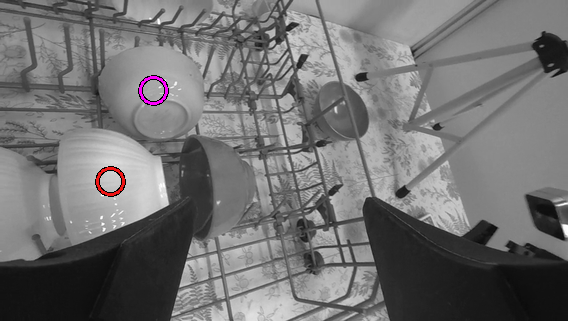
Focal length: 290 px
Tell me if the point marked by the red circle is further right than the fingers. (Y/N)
N
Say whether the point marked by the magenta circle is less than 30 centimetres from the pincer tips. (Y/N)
Y
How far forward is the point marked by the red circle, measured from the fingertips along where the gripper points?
4.1 centimetres
